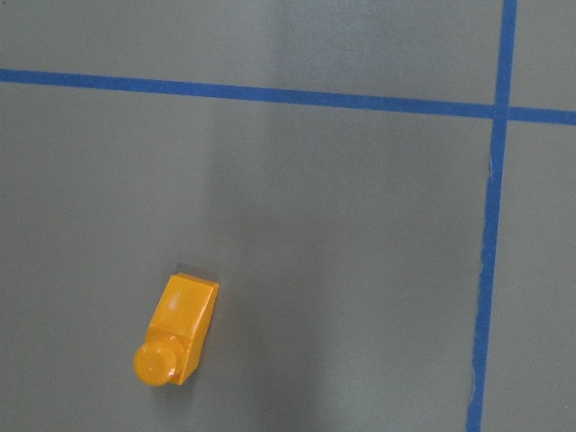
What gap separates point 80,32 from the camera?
0.31 m

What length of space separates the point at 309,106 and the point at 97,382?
25.3 centimetres

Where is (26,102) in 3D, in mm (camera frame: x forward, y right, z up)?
(314, -199, 85)

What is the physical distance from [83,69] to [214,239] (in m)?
0.16

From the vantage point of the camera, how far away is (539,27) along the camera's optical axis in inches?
11.53

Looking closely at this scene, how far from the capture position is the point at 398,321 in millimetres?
292

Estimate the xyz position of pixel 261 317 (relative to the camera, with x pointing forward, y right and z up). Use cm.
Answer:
(29.8, -2.0, -7.3)

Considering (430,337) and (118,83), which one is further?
(118,83)

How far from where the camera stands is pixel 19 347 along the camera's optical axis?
0.31 meters

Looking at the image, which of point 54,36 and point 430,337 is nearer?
point 430,337

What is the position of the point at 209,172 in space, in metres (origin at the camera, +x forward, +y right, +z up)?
(0.304, -0.058, 0.031)

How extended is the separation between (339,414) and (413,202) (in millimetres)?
157

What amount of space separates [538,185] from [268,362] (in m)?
0.23

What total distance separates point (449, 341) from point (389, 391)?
54mm

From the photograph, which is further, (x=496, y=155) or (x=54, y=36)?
(x=54, y=36)

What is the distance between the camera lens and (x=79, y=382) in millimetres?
304

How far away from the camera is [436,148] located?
0.966 ft

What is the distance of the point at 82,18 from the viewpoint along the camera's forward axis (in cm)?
31.4

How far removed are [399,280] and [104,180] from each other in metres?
0.23

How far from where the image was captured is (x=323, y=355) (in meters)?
0.29

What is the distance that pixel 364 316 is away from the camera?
11.54 inches
